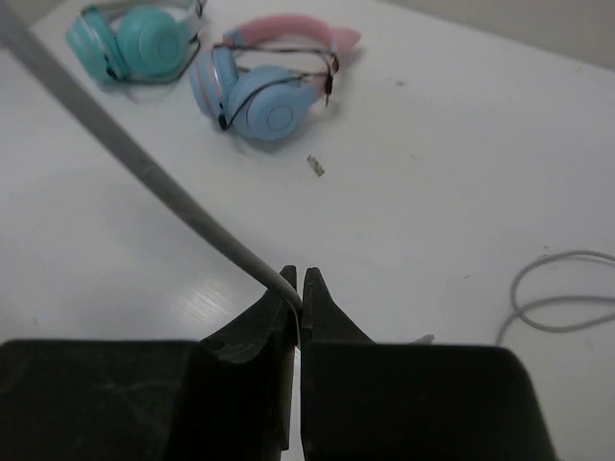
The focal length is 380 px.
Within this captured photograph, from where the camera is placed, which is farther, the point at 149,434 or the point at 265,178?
the point at 265,178

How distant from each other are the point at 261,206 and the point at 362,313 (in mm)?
162

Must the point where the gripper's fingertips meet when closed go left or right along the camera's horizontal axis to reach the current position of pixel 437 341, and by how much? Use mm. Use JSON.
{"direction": "right", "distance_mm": 118}

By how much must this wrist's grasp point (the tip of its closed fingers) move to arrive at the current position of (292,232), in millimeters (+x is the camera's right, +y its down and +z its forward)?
(-19, -14, 257)

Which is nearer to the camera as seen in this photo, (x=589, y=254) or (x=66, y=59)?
(x=589, y=254)

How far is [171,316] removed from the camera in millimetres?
374

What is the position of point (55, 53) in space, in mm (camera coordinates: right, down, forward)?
(-394, -264, 563)

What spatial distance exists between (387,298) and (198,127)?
317mm

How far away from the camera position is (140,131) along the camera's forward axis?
48.6cm

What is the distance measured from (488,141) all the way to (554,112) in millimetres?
96

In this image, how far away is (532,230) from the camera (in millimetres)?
389

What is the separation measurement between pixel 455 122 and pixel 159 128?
14.75 inches

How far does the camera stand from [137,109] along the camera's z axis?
1.650ft

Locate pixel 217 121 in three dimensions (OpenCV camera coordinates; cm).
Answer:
(-12.0, -13.0, 46.0)

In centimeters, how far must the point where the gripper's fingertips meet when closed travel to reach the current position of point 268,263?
24.7

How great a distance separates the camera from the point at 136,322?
373mm

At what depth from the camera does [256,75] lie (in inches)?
16.13

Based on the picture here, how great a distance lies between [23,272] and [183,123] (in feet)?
0.81

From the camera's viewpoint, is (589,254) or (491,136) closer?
(589,254)

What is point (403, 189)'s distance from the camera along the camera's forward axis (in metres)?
0.42

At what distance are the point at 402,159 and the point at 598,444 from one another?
0.32 meters

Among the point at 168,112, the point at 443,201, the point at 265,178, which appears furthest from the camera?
the point at 168,112

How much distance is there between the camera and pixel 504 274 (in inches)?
14.59

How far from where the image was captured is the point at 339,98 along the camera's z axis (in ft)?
1.60

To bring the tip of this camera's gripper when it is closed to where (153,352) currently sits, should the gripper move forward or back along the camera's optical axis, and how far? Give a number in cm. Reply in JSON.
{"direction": "back", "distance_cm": 11.6}

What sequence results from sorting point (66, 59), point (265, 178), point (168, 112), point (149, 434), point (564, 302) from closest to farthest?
point (149, 434) → point (564, 302) → point (265, 178) → point (168, 112) → point (66, 59)

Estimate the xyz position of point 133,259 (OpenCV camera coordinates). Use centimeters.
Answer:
(-19.7, 3.5, 40.4)
